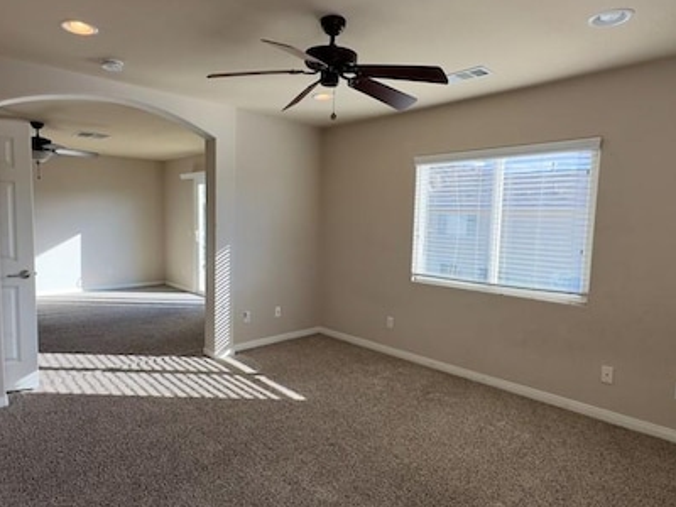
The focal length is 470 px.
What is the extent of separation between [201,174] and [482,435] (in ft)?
20.6

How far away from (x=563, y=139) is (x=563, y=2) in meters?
1.44

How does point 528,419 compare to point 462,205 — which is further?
point 462,205

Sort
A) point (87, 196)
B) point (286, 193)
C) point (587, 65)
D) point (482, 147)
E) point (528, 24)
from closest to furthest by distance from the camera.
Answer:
point (528, 24) < point (587, 65) < point (482, 147) < point (286, 193) < point (87, 196)

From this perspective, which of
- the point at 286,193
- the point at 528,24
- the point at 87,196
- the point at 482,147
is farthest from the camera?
the point at 87,196

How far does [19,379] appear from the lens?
3578 mm

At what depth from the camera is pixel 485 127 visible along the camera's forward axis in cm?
402

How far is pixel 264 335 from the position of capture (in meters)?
5.05

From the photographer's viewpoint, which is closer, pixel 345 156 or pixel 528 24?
pixel 528 24

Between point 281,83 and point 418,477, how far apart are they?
293 cm

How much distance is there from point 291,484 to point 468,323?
2.33 metres

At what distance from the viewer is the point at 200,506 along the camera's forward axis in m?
2.25

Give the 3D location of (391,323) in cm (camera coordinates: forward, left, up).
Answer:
(486, -54, -73)

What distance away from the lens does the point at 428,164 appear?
447cm

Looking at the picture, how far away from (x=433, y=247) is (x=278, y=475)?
2.67 meters

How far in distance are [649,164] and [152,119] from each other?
4532mm

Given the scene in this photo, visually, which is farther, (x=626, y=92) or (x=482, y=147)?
(x=482, y=147)

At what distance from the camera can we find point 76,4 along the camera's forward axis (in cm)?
229

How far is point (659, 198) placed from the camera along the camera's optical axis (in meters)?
3.17

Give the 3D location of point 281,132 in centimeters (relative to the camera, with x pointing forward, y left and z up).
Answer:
(499, 62, 130)

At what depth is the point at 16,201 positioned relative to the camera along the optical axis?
350 centimetres

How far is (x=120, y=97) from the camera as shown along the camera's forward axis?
3647 millimetres

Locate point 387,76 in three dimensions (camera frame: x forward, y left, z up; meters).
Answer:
(2.31, -0.24, 0.87)
